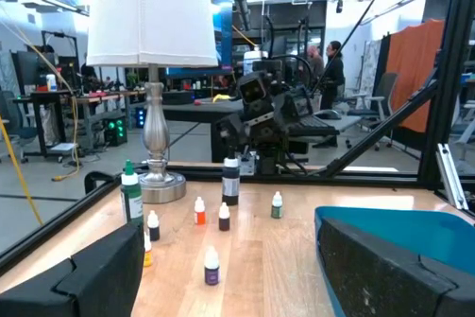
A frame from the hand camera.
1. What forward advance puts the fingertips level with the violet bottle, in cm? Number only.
22
